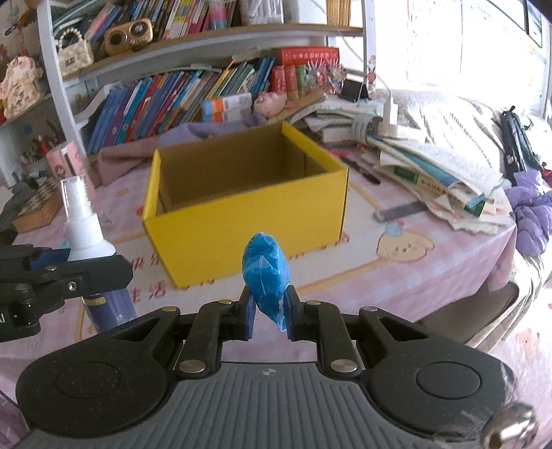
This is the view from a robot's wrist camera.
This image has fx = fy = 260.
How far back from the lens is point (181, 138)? The camera is 630 mm from point (181, 138).
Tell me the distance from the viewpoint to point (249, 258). About 127 mm.
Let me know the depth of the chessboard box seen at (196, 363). I don't see the chessboard box anywhere in the frame.
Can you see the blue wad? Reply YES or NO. YES
